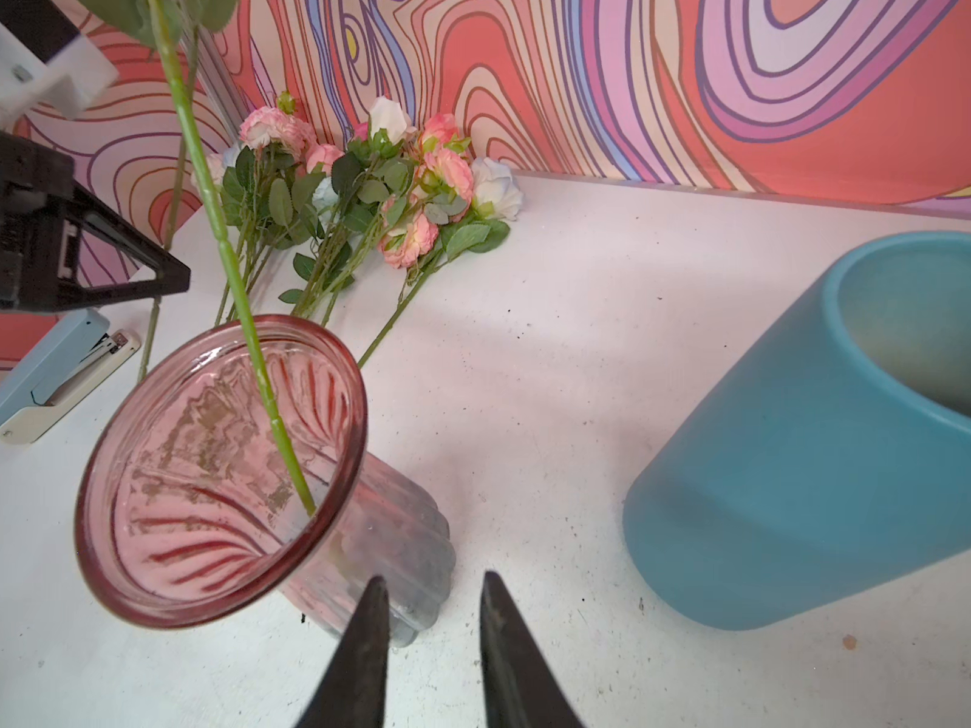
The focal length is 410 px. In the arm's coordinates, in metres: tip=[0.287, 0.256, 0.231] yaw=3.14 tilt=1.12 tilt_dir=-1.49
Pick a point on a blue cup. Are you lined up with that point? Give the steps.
Blue cup: pixel (849, 461)
Going straight down, the gripper lands at: (489, 660)
Offset right in the image ≈ 0.117 m
Offset up in the image ≈ 0.032 m
Image right, in the arm's axes = (cos(yaw), sin(yaw)) = (cos(3.14), sin(3.14)) = (-1.000, 0.002)
Image up, in the arm's axes = (-sin(yaw), cos(yaw)) = (-0.002, -1.000)
Move = offset right * image right + offset up * image up = 0.117 * (-1.000, 0.002) + 0.032 * (-0.002, -1.000) = (-0.117, -0.032) m
New position = tip + move = (0.287, 0.256) + (-0.117, -0.032) = (0.170, 0.224) m
Length of the move = sqrt((-0.117)^2 + (-0.032)^2) = 0.121 m
Lined up (within 0.02 m)? 0.121 >= 0.02, so no
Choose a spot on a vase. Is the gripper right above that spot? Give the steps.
Vase: pixel (197, 532)
Going straight down, the gripper lands at: (489, 660)
Offset right in the image ≈ -0.091 m
Offset up in the image ≈ 0.026 m
Image right, in the arm's axes = (cos(yaw), sin(yaw)) = (cos(3.14), sin(3.14)) = (-1.000, 0.002)
Image up, in the arm's axes = (-sin(yaw), cos(yaw)) = (-0.002, -1.000)
Move = offset right * image right + offset up * image up = -0.091 * (-1.000, 0.002) + 0.026 * (-0.002, -1.000) = (0.091, -0.026) m
New position = tip + move = (0.287, 0.256) + (0.091, -0.026) = (0.378, 0.230) m
Length of the move = sqrt(0.091^2 + (-0.026)^2) = 0.095 m
Lined up (within 0.02 m)? 0.095 >= 0.02, so no
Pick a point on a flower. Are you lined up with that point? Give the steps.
Flower: pixel (497, 193)
Going straight down, the gripper lands at: (489, 660)
Offset right in the image ≈ 0.045 m
Offset up in the image ≈ 0.407 m
Image right, in the arm's axes = (cos(yaw), sin(yaw)) = (cos(3.14), sin(3.14)) = (-1.000, 0.002)
Image up, in the arm's axes = (-sin(yaw), cos(yaw)) = (-0.002, -1.000)
Move = offset right * image right + offset up * image up = 0.045 * (-1.000, 0.002) + 0.407 * (-0.002, -1.000) = (-0.046, -0.407) m
New position = tip + move = (0.287, 0.256) + (-0.046, -0.407) = (0.241, -0.151) m
Length of the move = sqrt((-0.046)^2 + (-0.407)^2) = 0.410 m
Lined up (within 0.02 m)? 0.410 >= 0.02, so no
